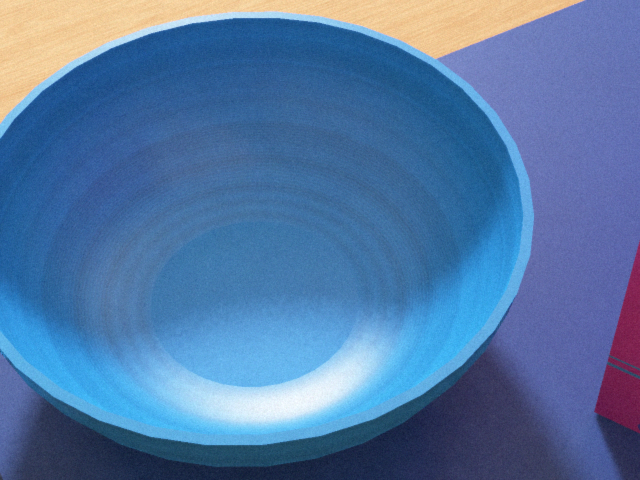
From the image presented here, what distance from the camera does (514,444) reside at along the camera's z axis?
1.286ft

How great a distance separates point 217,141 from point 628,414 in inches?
6.28

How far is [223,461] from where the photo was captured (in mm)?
344

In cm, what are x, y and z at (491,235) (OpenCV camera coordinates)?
(5.1, -0.1, 40.3)

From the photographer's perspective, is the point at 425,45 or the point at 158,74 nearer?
the point at 158,74

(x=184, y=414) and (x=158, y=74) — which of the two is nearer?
(x=184, y=414)

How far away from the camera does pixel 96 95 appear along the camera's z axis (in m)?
0.431

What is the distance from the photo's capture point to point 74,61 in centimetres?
42.3

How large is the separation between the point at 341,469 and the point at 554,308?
0.289 ft

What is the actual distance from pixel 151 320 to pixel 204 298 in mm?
18

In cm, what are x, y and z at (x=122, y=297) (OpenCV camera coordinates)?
(-6.1, 1.8, 42.2)

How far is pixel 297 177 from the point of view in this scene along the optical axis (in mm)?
449

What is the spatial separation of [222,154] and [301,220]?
0.116 feet

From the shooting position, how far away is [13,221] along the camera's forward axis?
408 mm

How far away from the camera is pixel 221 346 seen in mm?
410

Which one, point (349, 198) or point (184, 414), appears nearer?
point (184, 414)

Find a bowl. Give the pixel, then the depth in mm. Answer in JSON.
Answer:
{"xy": [255, 236], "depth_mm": 438}

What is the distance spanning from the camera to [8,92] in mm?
1587
